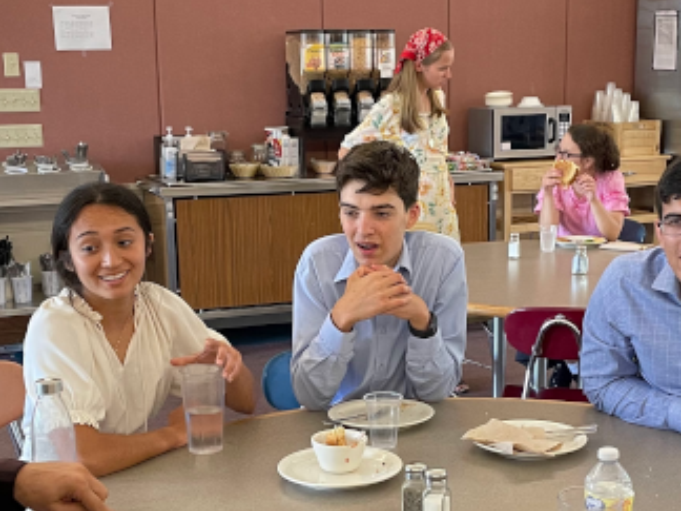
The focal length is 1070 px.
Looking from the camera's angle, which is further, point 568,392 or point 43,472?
point 568,392

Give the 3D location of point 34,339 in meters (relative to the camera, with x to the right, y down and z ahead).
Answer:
(-0.68, 0.19, 2.44)

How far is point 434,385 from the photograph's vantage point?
8.62ft

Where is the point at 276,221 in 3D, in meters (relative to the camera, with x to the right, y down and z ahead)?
(-0.37, -0.20, 6.28)

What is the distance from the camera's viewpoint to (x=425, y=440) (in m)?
2.31

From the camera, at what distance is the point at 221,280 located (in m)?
6.23

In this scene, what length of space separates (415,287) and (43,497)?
4.64ft

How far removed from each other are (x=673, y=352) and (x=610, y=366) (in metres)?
0.15

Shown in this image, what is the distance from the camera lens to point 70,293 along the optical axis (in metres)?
2.52

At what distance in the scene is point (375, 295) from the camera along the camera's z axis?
8.17ft

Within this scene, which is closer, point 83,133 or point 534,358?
point 534,358

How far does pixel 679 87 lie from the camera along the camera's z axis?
710cm

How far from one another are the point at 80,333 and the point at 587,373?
46.4 inches

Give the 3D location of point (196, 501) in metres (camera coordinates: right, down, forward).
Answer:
(-0.27, 0.46, 2.02)

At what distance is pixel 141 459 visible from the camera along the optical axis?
222cm

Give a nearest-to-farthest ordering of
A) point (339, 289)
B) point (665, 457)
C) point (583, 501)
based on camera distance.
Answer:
point (583, 501) < point (665, 457) < point (339, 289)

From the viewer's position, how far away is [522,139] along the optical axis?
22.6ft

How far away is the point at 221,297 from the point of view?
626 cm

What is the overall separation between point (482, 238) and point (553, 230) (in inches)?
81.9

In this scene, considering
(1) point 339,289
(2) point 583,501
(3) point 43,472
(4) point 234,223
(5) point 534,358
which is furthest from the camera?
(4) point 234,223

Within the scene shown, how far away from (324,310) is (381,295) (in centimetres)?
42

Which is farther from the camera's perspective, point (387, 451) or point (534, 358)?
point (534, 358)

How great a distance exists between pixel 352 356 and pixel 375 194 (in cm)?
48
